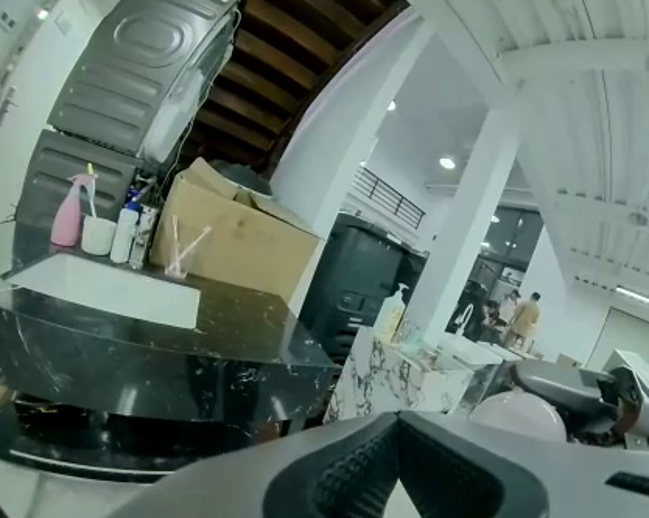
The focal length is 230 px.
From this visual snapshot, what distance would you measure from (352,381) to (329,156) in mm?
1230

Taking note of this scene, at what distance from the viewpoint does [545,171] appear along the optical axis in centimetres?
182.1

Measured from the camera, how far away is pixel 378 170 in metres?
6.778

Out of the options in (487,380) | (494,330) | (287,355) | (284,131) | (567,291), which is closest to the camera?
(287,355)

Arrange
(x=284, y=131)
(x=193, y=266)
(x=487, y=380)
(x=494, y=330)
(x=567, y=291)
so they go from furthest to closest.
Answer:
(x=567, y=291) → (x=494, y=330) → (x=284, y=131) → (x=487, y=380) → (x=193, y=266)

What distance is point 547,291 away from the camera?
3959mm

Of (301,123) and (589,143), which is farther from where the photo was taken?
(301,123)

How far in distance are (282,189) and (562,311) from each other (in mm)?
6129

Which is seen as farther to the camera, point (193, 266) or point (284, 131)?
point (284, 131)

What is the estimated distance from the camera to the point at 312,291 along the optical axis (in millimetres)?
1481

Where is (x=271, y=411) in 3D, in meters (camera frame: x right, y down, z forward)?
(-0.130, 0.319, 0.454)

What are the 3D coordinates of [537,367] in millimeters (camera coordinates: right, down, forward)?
(168, 84, 125)

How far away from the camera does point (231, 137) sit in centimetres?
241.8

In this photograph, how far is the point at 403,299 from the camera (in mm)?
1745

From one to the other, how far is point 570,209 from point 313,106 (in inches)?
132.79

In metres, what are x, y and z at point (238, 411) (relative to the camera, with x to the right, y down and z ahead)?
(-0.189, 0.294, 0.422)

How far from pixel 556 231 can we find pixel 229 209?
395.0 centimetres

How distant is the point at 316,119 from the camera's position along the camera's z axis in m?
2.080

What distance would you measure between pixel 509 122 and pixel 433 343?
1.765 meters

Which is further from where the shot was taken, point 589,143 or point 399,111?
point 399,111

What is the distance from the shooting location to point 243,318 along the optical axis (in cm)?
61.0

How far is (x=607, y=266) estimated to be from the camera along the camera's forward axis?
2227mm

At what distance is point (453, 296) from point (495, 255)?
5365 mm
